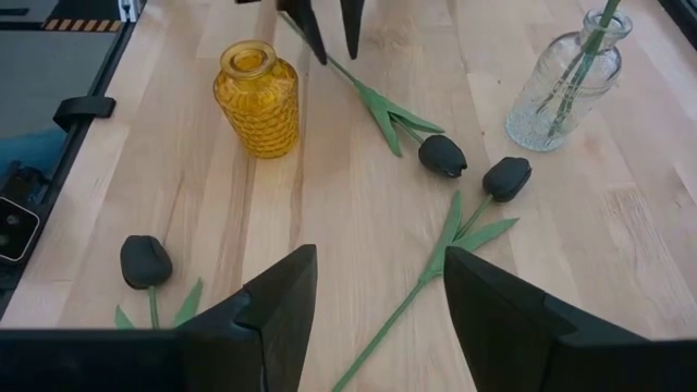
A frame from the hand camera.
i need the depth for the point at (465, 180)
Answer in a sentence.
=> Its depth is about 34.0 centimeters.
From where the camera sits, does the point at (10, 249) lie nearer than the point at (80, 170)? (Y/N)
=> Y
Distance to the point at (10, 98) exceeds distance to the point at (329, 213) by how much? Tell me briefly.
=> 117.2 centimeters more distance.
Give me the range from the camera to the point at (634, 92). Tell me briefly.
=> Looks like 40.3 centimeters.
